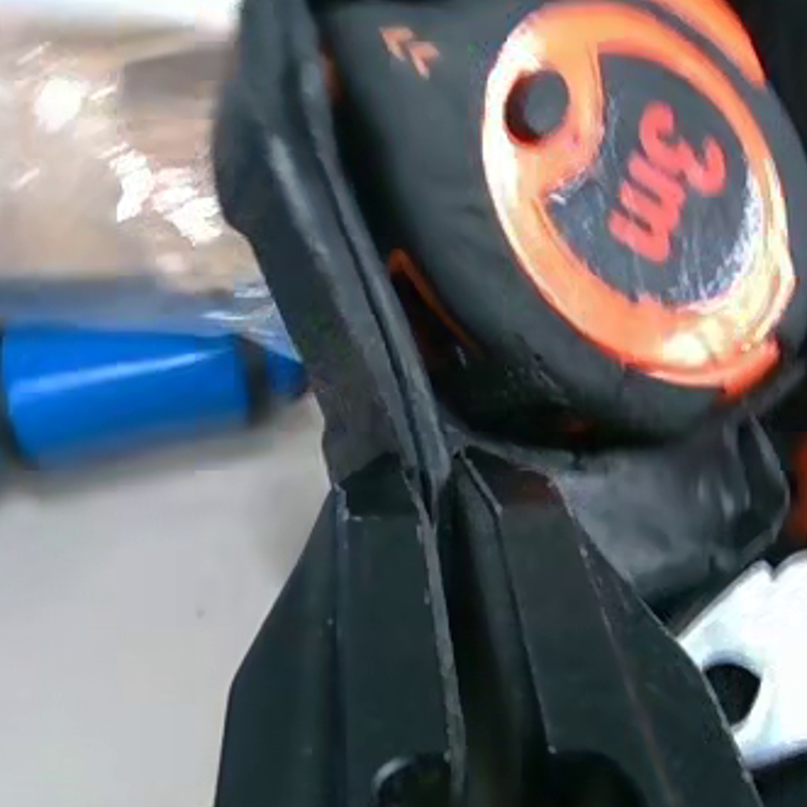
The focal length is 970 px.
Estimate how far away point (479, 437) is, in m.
0.107
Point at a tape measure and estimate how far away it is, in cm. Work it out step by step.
Location: (576, 164)
Endpoints: (550, 0), (621, 430)
Apparent size = sqrt((621 - 550)**2 + (430 - 0)**2) = 436 px
True size ~ 4.6 cm
Distance = focal length * true size / apparent size = 970 * 4.6 / 436 = 10.2 cm
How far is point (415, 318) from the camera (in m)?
0.098
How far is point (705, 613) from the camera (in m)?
0.115
